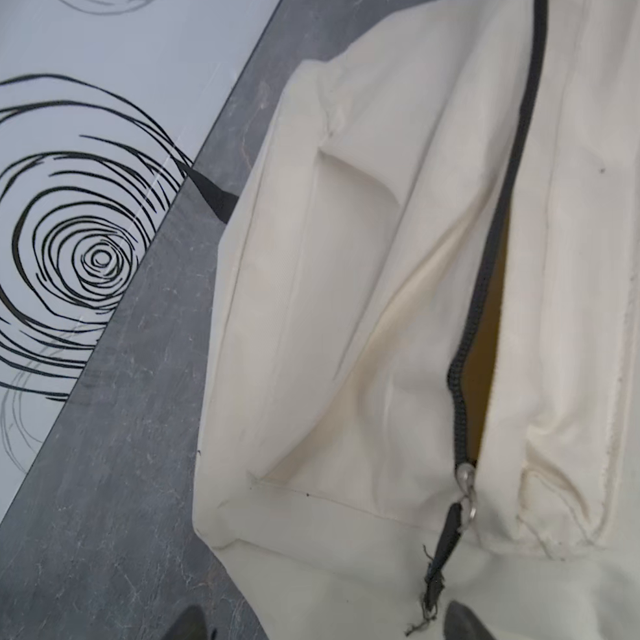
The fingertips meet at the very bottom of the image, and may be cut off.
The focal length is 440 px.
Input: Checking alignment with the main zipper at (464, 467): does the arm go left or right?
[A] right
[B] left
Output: A
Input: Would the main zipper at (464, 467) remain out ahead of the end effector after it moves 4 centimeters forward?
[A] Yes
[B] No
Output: A
